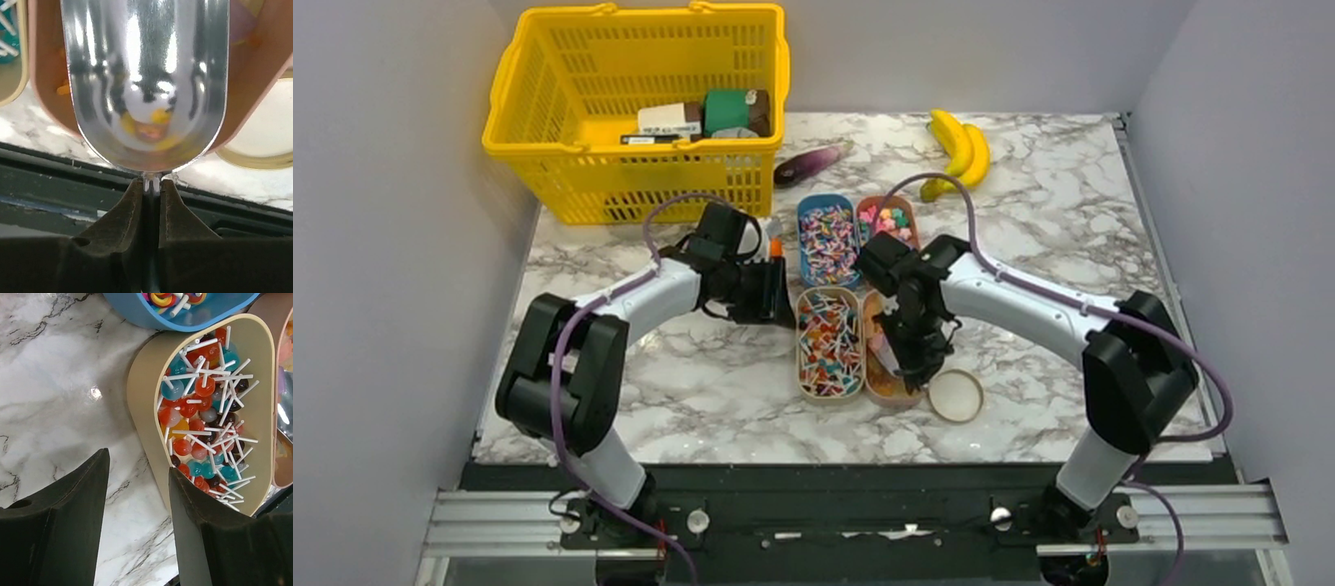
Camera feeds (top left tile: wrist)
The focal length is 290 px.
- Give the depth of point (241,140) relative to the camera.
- It's about 212 mm away.
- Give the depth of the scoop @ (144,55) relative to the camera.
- It's about 112 mm away.
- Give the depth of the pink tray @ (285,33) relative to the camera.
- It's about 116 mm away.
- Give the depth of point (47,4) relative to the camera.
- It's about 117 mm away.
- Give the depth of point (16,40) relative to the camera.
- It's about 146 mm away.
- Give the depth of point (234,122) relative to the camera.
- It's about 147 mm away.
